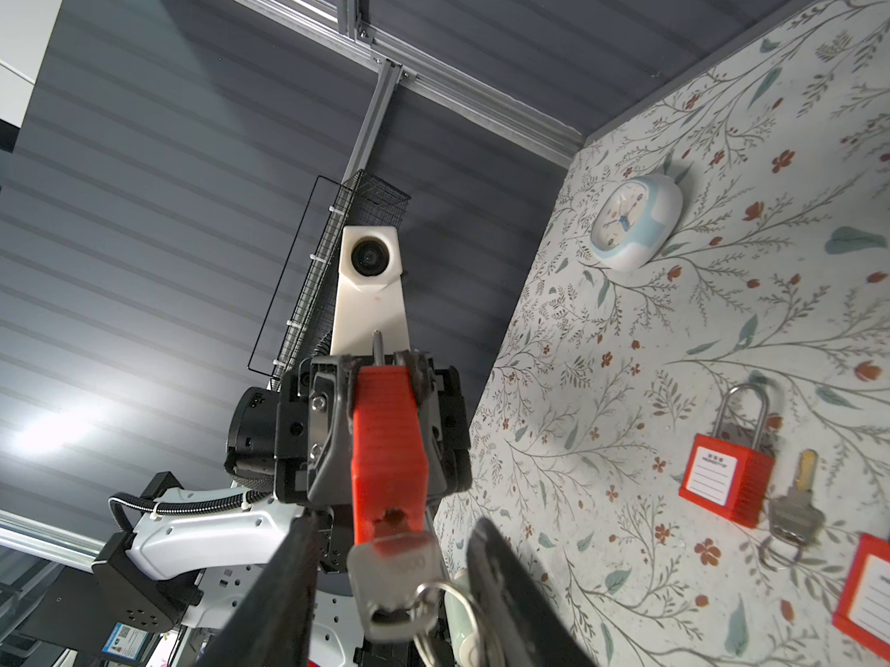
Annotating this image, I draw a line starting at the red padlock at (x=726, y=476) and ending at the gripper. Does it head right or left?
Left.

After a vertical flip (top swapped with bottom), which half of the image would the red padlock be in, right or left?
Right.

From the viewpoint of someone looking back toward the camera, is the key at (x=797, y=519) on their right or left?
Left.

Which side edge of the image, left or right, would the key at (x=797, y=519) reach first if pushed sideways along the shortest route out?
Right.

